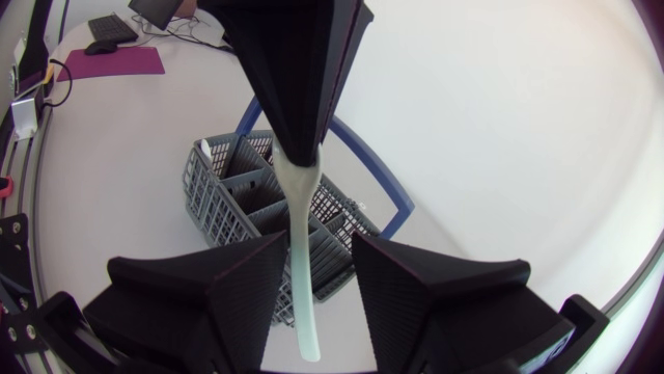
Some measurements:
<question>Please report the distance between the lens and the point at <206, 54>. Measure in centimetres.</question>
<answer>roughly 76.1 cm</answer>
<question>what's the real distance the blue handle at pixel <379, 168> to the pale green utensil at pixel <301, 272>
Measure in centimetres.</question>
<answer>roughly 12.0 cm</answer>
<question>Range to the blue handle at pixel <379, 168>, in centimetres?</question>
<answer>roughly 19.6 cm</answer>
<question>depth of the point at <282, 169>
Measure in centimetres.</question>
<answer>roughly 10.5 cm</answer>
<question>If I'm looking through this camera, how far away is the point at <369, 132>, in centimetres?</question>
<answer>roughly 80.9 cm</answer>
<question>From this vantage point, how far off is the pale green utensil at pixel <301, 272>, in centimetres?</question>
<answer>roughly 10.3 cm</answer>
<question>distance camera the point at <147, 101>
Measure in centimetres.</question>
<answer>roughly 40.7 cm</answer>
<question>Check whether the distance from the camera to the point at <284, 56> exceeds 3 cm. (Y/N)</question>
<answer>Y</answer>
